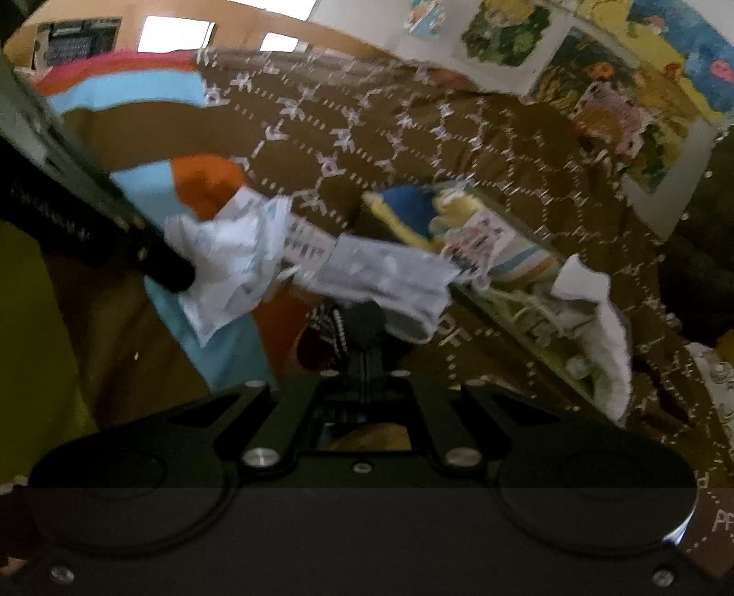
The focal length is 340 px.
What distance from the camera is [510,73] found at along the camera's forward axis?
2.751 ft

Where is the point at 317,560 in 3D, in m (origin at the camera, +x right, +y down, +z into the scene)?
(-0.008, 0.038, 0.037)

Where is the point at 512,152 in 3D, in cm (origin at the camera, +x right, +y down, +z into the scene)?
(22.3, -22.3, 48.1)

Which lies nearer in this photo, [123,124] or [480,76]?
[123,124]

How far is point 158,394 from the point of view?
0.485 feet

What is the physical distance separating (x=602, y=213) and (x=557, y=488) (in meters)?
0.522

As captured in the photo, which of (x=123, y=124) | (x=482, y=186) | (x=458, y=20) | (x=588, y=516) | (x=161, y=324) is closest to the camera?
(x=588, y=516)

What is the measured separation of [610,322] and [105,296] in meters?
0.324

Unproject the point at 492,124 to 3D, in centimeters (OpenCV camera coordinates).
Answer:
(20.8, -28.8, 51.2)

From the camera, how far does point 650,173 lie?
0.707m

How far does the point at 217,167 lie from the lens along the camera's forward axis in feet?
0.879

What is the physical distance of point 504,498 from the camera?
0.151 feet

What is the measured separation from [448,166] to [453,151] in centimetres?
3.5

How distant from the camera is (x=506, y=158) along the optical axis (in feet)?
1.547

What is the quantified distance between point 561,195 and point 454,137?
0.184 metres

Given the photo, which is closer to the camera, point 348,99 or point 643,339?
point 643,339

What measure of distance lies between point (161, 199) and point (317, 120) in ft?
0.772

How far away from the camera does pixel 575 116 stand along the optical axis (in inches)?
30.79

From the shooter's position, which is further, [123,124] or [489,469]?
[123,124]

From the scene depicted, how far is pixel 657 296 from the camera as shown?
36.4 centimetres

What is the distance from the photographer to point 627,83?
64.7cm

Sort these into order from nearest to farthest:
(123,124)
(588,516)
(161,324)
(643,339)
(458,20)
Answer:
(588,516)
(161,324)
(123,124)
(643,339)
(458,20)

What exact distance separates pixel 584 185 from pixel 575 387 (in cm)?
38.2
